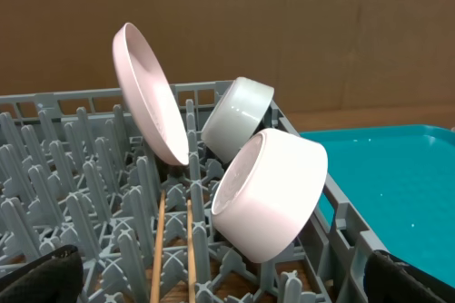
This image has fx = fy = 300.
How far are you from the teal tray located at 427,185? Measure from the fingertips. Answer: 40.2 centimeters.
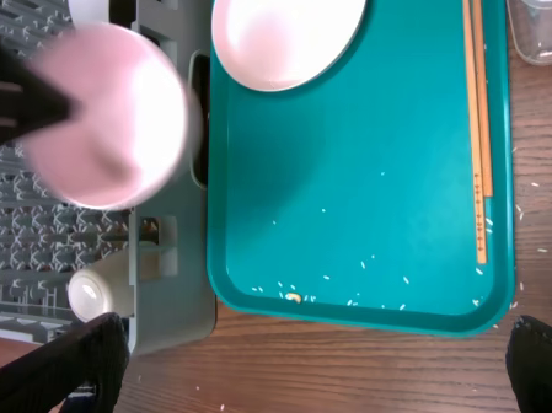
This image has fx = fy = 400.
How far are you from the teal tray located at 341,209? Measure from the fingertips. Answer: 29.0 centimeters.
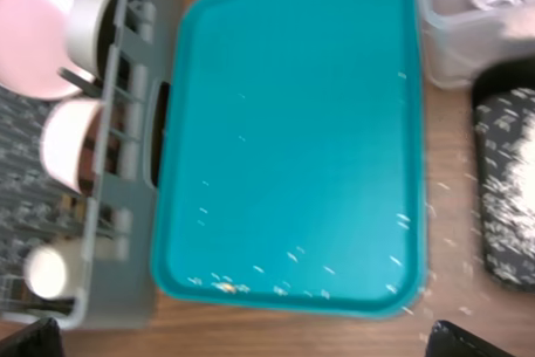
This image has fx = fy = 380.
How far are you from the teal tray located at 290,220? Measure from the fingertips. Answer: 31.4 centimeters.
